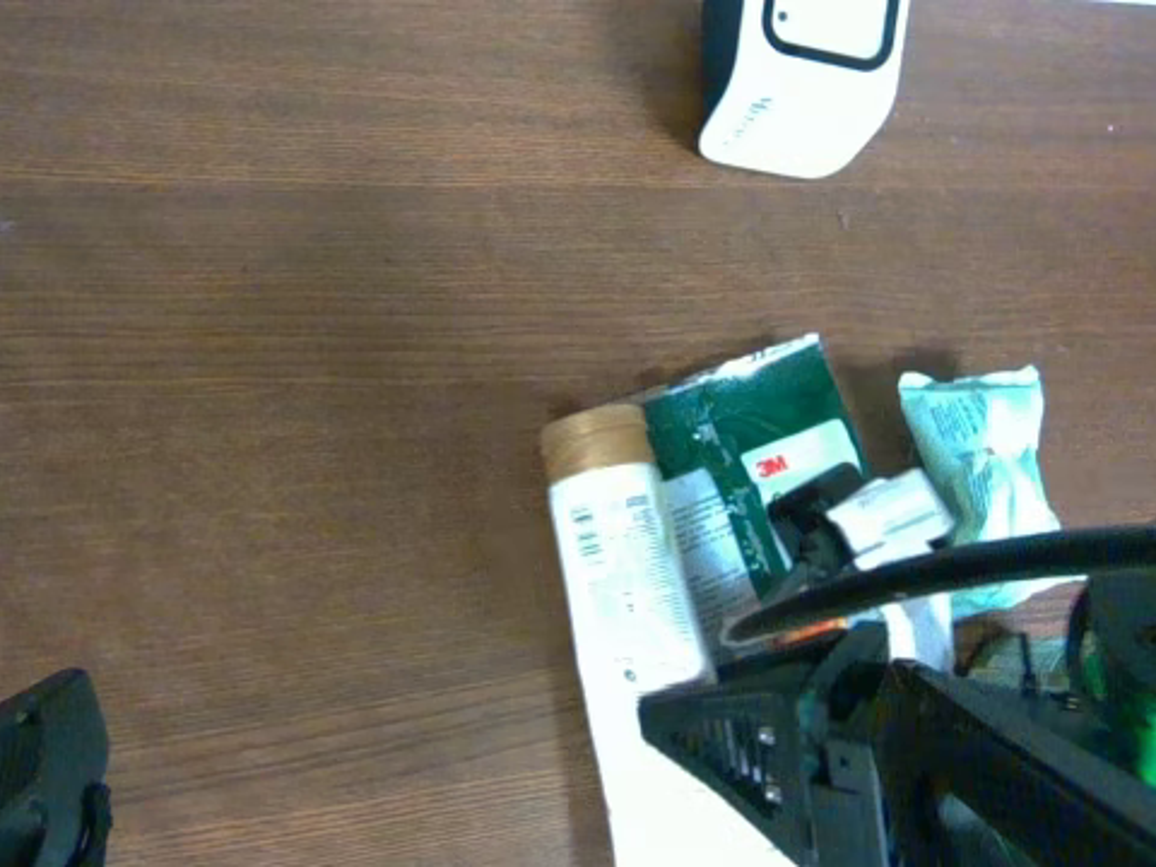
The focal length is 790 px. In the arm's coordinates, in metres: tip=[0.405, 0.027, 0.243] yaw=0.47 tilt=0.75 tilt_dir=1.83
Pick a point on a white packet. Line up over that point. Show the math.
White packet: pixel (976, 417)
Spot straight below the gripper: (374, 668)
Gap right in the image ≈ 0.284 m
Gap up in the image ≈ 0.120 m
Image right, in the arm's axes = (cos(yaw), sin(yaw)) = (cos(0.47), sin(0.47)) = (0.892, 0.453)
Image up, in the arm's axes = (-sin(yaw), cos(yaw)) = (-0.453, 0.892)
Move = gap right * image right + gap up * image up = 0.284 * (0.892, 0.453) + 0.120 * (-0.453, 0.892) = (0.199, 0.236) m
Goal = tip + move = (0.405, 0.027) + (0.199, 0.236) = (0.604, 0.263) m
Distance to move = sqrt(0.199^2 + 0.236^2) = 0.309 m
Lined up before the move (within 0.02 m)? 0.309 >= 0.02, so no
